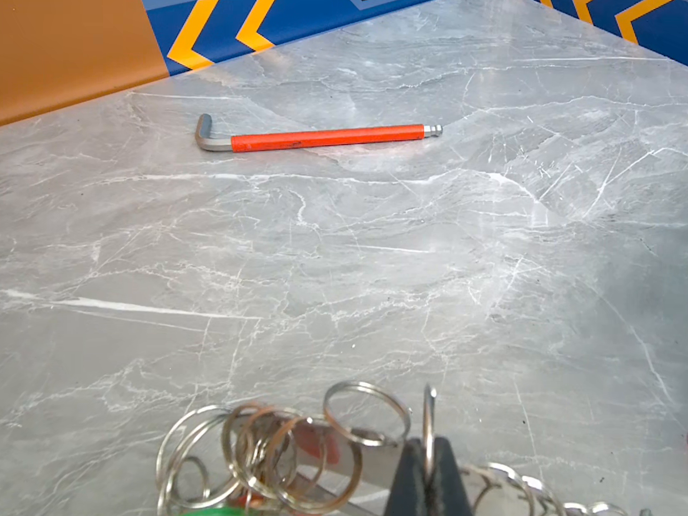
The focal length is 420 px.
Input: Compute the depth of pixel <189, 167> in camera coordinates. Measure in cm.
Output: 40.0 centimeters.
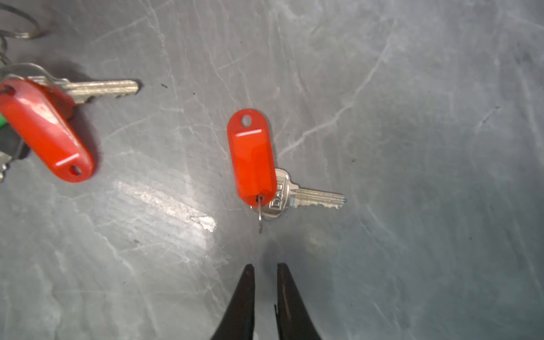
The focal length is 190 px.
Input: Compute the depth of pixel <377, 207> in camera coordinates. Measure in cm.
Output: 10.9 centimeters.
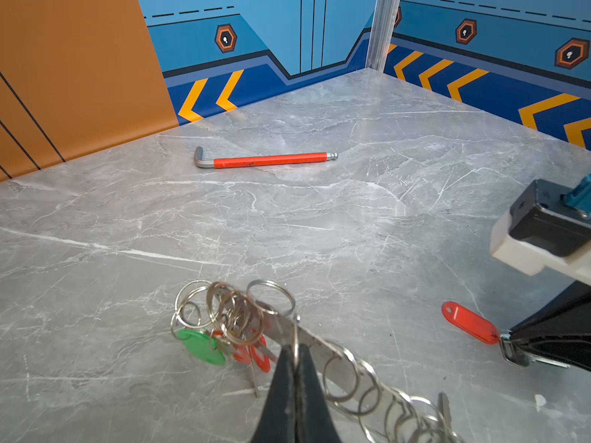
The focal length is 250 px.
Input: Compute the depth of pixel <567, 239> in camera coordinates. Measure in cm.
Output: 13.7 centimeters.
